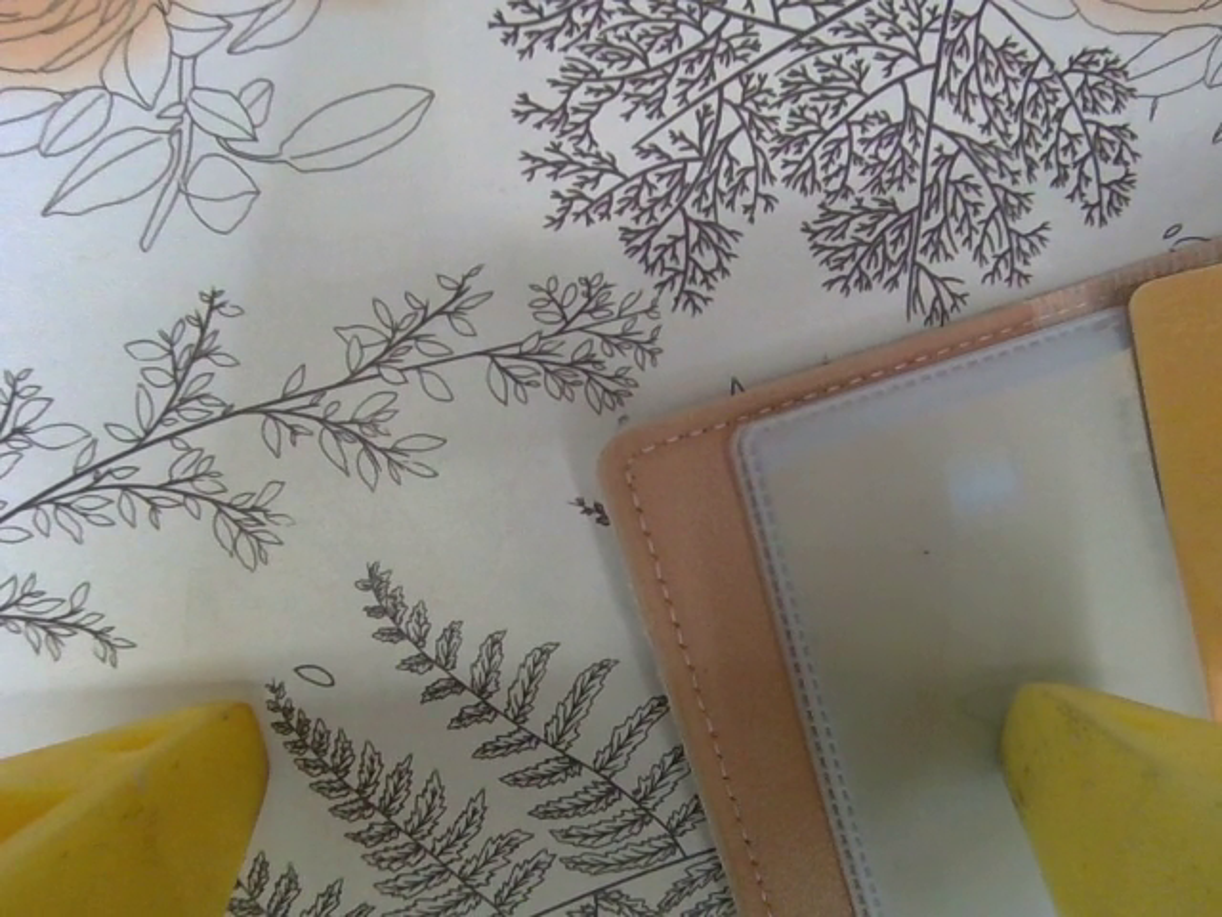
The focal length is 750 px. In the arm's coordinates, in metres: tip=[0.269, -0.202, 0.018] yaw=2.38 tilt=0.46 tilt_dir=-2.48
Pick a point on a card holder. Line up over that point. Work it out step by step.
Card holder: pixel (715, 606)
Spot straight below the gripper: (629, 720)
Gap right in the image ≈ 0.011 m
Gap up in the image ≈ 0.015 m
Image right, in the arm's axes = (cos(yaw), sin(yaw)) = (cos(2.38), sin(2.38)) = (-0.724, 0.690)
Image up, in the arm's axes = (-sin(yaw), cos(yaw)) = (-0.690, -0.724)
Move = gap right · image right + gap up · image up = 0.011 · (-0.724, 0.690) + 0.015 · (-0.690, -0.724) = (-0.018, -0.003) m
New position = tip + move = (0.269, -0.202) + (-0.018, -0.003) = (0.251, -0.205) m
Length of the move = √((-0.018)² + (-0.003)²) = 0.018 m
Lined up before moving (within 0.02 m)? 0.018 < 0.02, so yes
